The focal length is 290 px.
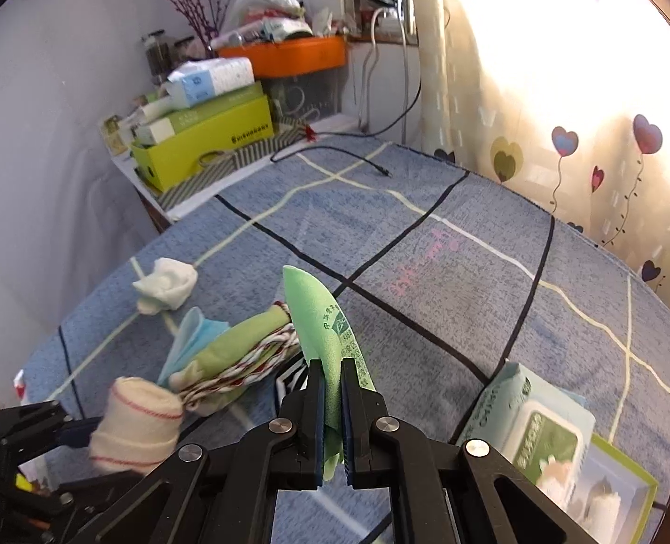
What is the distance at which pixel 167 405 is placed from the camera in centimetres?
11.9

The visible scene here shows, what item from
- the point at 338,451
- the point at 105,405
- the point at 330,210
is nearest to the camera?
the point at 338,451

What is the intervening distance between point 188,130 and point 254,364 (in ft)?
1.443

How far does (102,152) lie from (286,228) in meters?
0.925

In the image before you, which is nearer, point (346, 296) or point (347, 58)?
point (346, 296)

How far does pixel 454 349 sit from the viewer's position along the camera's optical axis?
0.751ft

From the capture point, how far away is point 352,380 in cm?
9.8

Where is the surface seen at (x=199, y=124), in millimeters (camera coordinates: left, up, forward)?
(239, 271, 431)

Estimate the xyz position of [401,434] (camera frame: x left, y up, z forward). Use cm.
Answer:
(-1.9, -4.5, 7.0)

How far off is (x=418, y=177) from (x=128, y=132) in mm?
893

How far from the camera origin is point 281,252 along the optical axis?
323 mm

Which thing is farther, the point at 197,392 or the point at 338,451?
the point at 197,392

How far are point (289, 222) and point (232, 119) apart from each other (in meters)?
0.301

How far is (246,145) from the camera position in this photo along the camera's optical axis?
1.707 ft

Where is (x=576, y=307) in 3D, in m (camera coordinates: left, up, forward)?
(-0.284, -0.035, 0.249)

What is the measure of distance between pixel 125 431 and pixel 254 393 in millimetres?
127

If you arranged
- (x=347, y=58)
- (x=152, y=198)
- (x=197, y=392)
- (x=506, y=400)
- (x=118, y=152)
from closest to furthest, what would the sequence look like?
(x=506, y=400), (x=197, y=392), (x=152, y=198), (x=347, y=58), (x=118, y=152)

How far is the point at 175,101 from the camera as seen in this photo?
397 millimetres

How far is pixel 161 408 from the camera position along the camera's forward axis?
114mm

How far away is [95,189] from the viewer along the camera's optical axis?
75.2cm

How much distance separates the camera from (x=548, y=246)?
31.1cm

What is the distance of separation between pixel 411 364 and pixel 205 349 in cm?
16.6
